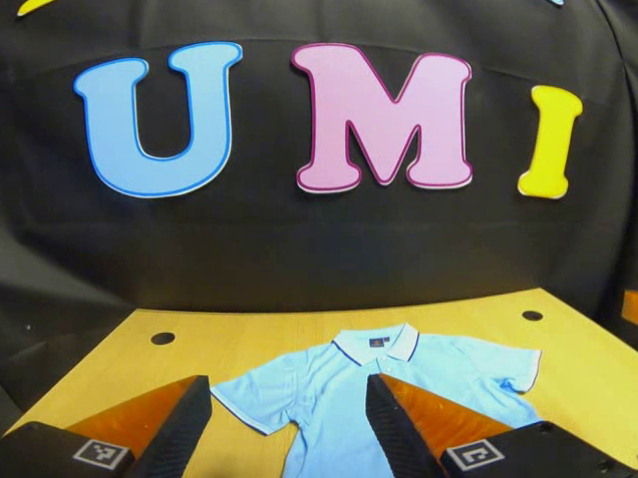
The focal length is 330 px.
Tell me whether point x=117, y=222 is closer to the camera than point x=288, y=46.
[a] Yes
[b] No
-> b
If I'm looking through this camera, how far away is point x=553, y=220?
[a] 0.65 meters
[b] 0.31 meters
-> a
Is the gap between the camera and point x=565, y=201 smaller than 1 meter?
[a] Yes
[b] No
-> a
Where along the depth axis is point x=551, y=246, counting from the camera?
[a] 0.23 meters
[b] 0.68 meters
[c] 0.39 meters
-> b
